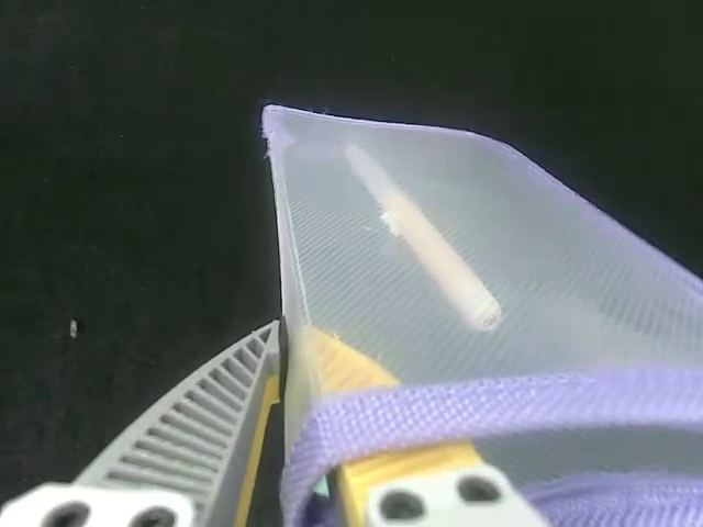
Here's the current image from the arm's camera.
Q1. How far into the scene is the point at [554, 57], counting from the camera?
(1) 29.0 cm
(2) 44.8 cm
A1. 1

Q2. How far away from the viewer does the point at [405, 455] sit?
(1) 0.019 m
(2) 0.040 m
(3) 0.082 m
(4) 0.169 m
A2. 3

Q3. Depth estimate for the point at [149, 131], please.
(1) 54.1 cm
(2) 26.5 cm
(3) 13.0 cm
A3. 2

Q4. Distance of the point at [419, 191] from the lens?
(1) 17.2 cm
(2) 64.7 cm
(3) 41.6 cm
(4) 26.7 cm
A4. 4

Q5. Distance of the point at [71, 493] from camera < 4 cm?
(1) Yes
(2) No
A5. 2

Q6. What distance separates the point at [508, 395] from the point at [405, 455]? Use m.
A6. 0.024 m.

